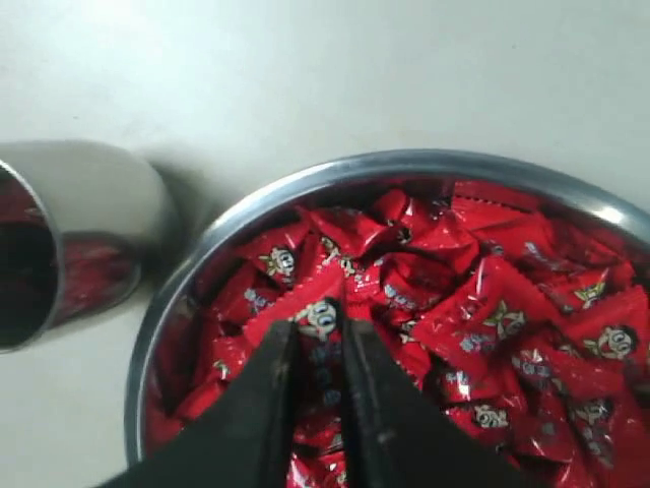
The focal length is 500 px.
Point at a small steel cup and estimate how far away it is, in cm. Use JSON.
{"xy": [88, 218], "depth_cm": 16.2}
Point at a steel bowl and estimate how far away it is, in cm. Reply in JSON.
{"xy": [164, 358], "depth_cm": 20.1}
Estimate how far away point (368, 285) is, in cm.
17.8
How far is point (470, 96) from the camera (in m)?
0.181
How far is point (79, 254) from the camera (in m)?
0.157
